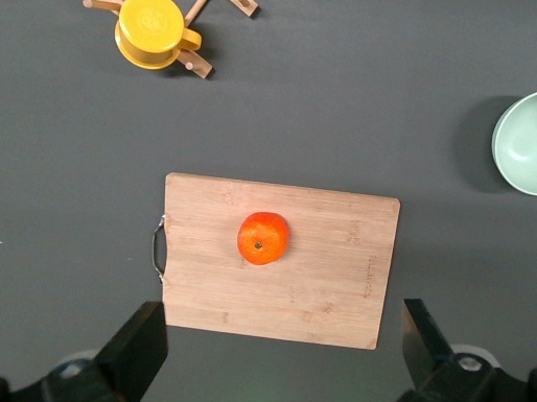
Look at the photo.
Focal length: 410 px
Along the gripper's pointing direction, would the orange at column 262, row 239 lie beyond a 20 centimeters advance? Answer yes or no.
yes
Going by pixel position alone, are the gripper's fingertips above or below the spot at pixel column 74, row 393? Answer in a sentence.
The gripper's fingertips appear above the spot at pixel column 74, row 393 in the camera image.
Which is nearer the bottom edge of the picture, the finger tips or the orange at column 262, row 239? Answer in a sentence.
The finger tips are closer to the bottom edge than the orange at column 262, row 239.
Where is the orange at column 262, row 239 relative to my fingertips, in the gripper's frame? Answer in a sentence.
The fingertips will meet the orange at column 262, row 239 after a gripper-frame move of 5.3 centimeters left, 5.5 centimeters down and 35.6 centimeters forward.
